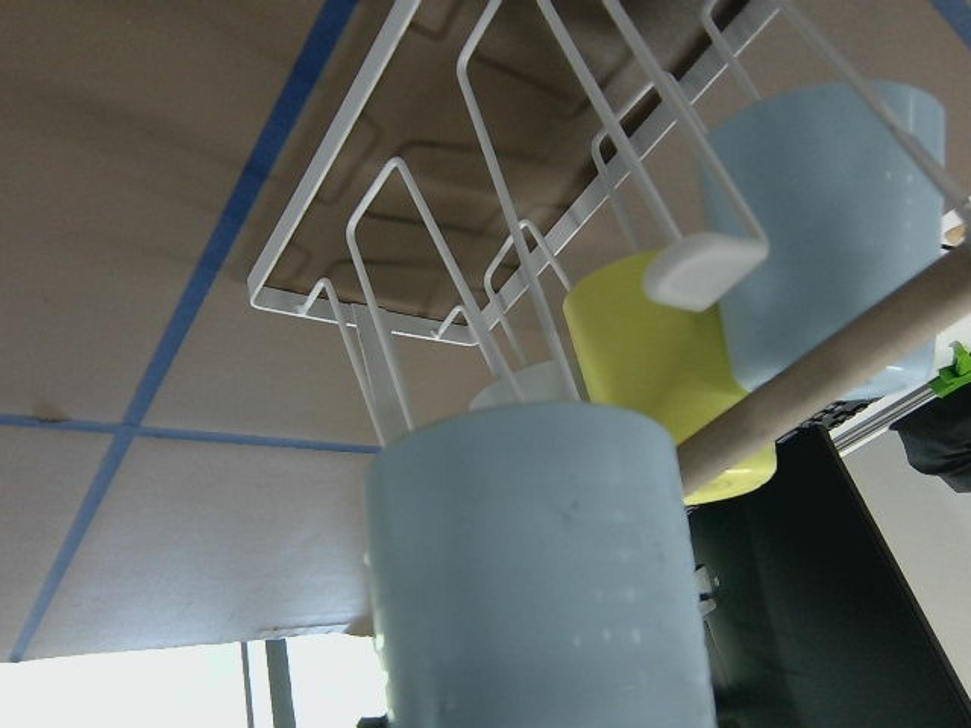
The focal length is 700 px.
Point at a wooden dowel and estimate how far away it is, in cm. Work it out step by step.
Position in the image: (932, 299)
Edge pixels: (814, 349), (844, 392)
Size in pixels = √((844 - 814)² + (392 - 349)²) = 52 px
Real size ≈ 1.2 cm
Depth = focal length · real size / size in pixels = 700 · 1.2 / 52 = 16.2 cm
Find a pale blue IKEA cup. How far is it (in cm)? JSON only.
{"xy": [534, 592], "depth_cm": 9.8}
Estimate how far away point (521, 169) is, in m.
0.318
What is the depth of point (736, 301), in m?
0.216
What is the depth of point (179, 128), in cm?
25.7
